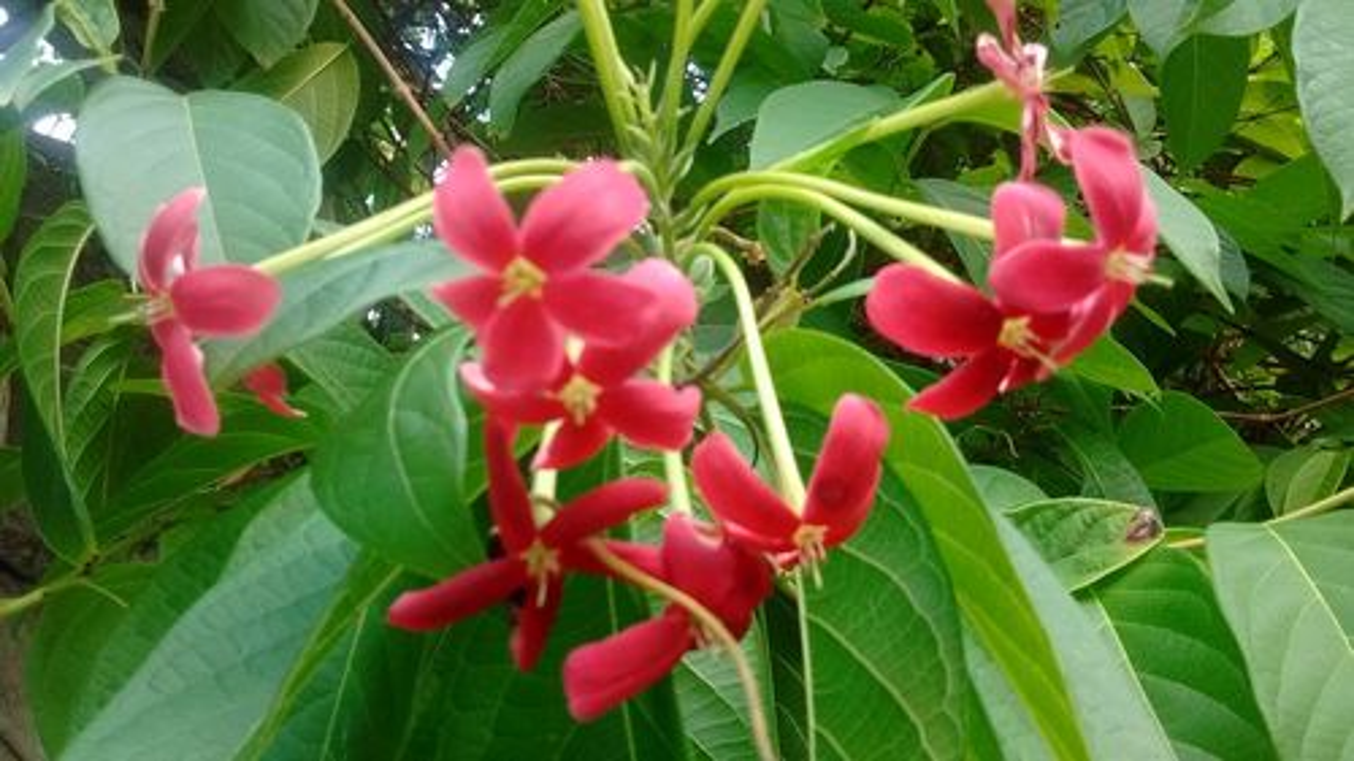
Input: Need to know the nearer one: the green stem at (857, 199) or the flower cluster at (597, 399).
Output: the flower cluster
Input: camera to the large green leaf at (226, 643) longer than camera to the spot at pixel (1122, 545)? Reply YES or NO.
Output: NO
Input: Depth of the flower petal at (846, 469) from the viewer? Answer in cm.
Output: 36.4 centimeters
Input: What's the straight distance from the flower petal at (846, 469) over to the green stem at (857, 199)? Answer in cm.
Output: 7.6 centimeters
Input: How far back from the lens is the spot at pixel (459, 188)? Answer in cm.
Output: 34.7 centimeters
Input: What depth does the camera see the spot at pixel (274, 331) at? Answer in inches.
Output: 14.3 inches
